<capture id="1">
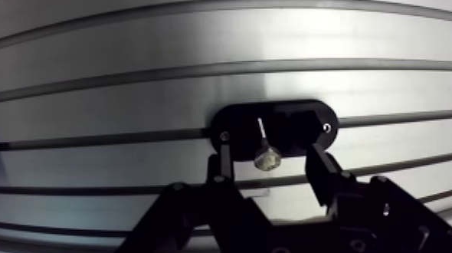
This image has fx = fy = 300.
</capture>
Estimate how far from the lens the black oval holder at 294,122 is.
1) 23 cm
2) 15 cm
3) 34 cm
1
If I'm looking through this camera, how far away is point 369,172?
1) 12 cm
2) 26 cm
2
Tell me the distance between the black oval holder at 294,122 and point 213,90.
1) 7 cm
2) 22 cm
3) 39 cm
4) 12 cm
1
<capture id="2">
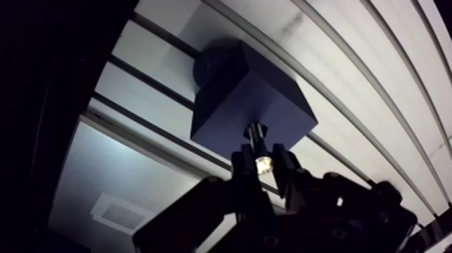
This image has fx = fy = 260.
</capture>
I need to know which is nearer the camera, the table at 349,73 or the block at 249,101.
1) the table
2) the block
2
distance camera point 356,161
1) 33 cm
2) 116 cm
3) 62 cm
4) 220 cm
1
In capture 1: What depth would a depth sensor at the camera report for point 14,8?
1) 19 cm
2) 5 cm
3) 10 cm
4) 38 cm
1
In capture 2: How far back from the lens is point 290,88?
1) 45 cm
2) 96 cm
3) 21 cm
3
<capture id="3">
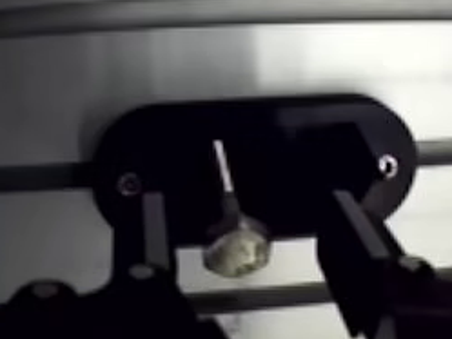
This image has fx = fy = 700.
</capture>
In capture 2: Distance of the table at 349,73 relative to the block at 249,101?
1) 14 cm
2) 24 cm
1
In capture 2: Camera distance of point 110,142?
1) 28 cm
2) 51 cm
1
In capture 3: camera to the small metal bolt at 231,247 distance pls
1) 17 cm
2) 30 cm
1
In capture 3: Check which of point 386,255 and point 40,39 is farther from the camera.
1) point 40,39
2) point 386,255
1
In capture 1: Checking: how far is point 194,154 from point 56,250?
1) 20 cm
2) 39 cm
1
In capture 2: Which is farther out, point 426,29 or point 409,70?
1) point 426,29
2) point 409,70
2
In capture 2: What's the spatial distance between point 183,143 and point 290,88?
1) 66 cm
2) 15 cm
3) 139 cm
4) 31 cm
2
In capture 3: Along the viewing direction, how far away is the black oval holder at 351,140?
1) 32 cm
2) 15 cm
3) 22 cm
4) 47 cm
3
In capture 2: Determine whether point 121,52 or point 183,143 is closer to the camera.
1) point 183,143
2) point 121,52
2
